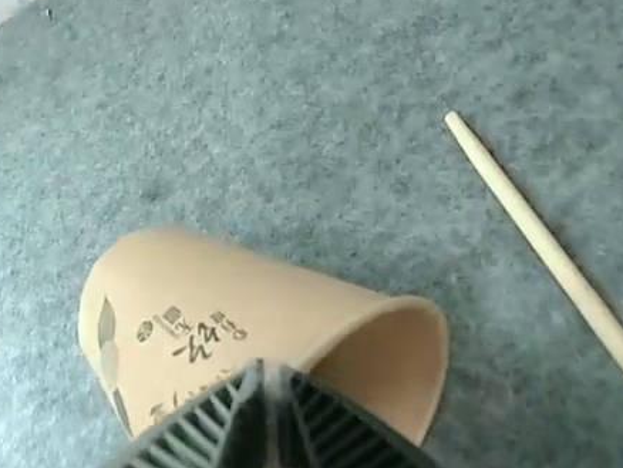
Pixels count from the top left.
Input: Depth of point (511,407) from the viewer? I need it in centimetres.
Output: Roughly 17.1 centimetres
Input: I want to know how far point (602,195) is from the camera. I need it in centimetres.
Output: Roughly 18.3 centimetres
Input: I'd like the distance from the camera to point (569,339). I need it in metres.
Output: Roughly 0.171 metres
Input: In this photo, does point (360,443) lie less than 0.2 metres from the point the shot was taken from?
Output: Yes
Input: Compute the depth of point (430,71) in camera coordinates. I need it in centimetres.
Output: Roughly 23.1 centimetres
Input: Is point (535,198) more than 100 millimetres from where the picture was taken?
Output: Yes
